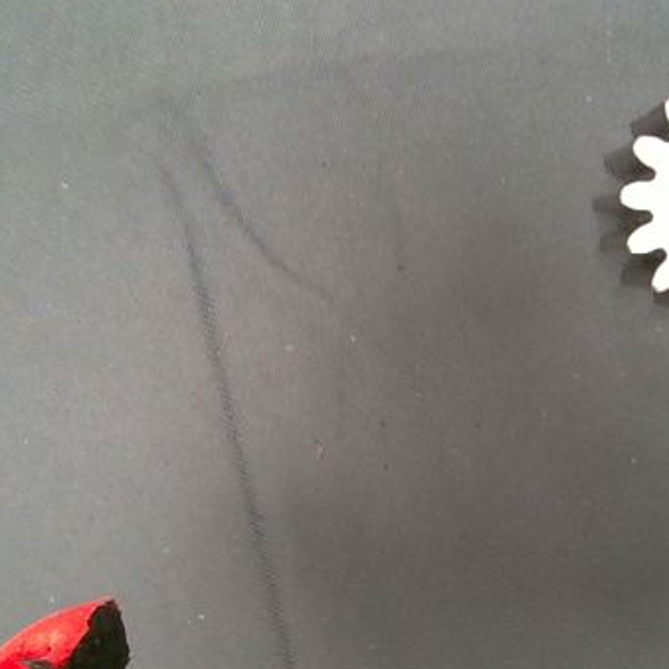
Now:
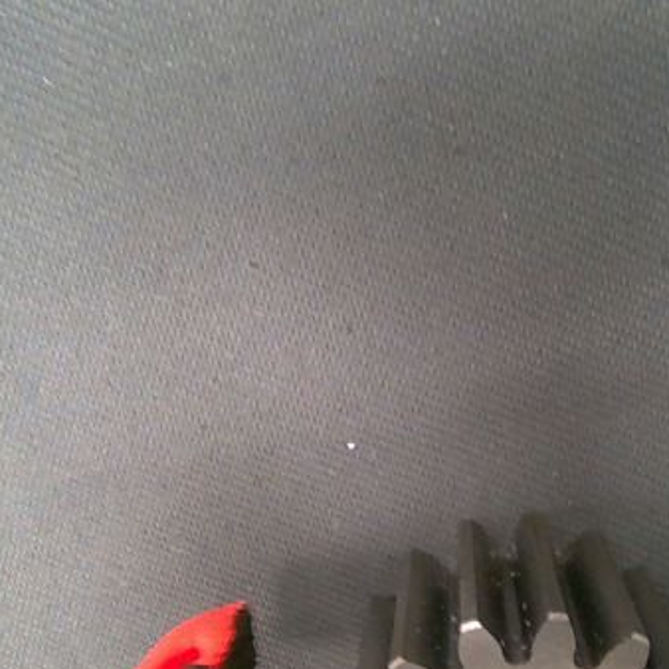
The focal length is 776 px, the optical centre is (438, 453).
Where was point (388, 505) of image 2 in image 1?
[623, 85]
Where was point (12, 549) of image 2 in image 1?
[369, 112]
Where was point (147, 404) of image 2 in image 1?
[478, 5]
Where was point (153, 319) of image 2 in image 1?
out of view
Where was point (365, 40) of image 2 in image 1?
out of view
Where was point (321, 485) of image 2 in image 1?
[582, 68]
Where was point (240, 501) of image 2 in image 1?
[527, 79]
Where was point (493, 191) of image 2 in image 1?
out of view
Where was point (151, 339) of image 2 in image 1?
out of view
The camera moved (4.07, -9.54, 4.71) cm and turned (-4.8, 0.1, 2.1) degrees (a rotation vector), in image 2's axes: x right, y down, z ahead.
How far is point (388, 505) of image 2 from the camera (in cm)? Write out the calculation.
Same point in image 1: (623, 85)
Lens distortion: small
With the camera's turn undone = (623, 85) rotated by (4.8, -0.1, -2.1) degrees = (615, -5)
Shift in y = -5 - 505 = -510 px
Pixels from centre = -5 - 453 = -458 px
Depth = (focal length * move down - pixels from centre * move ahead) / shift = (776 * (-9.54) - (-458) * 4.71) / (-510) = (-7403.04 - (-2157.18)) / (-510) = -5245.86 / (-510) = 10.3 cm
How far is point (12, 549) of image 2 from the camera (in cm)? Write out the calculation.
Same point in image 1: (369, 112)
Lens distortion: small
With the camera's turn undone = (369, 112) rotated by (4.8, -0.1, -2.1) degrees = (351, 34)
Shift in y = 34 - 549 = -515 px
Pixels from centre = 34 - 453 = -419 px
Depth = (focal length * move down - pixels from centre * move ahead) / shift = (776 * (-9.54) - (-419) * 4.71) / (-515) = (-7403.04 - (-1973.49)) / (-515) = -5429.55 / (-515) = 10.5 cm
